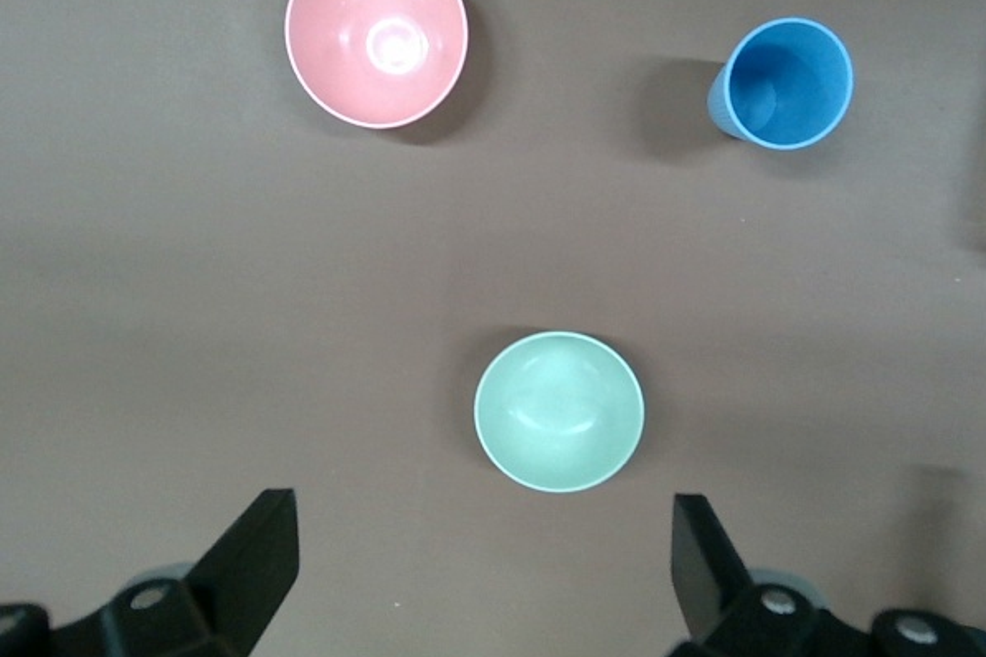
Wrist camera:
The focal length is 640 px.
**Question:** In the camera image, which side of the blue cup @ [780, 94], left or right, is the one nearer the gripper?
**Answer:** Left.

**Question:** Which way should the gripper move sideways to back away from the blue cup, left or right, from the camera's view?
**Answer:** Left.

